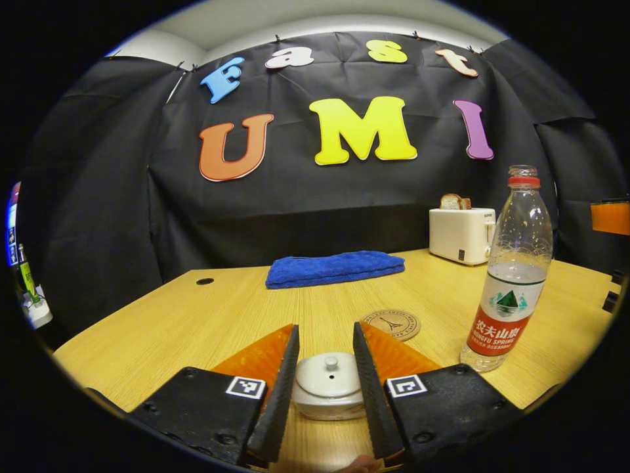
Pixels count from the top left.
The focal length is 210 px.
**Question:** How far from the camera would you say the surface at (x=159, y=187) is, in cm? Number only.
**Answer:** 66.4

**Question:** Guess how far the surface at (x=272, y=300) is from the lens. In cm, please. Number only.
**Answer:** 39.8

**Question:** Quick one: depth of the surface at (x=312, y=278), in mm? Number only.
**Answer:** 471

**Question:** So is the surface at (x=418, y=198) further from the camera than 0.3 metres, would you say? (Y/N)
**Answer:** Y.

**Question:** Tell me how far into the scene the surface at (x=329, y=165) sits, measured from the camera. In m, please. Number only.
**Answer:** 0.632

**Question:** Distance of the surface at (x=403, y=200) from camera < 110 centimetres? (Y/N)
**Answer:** Y.

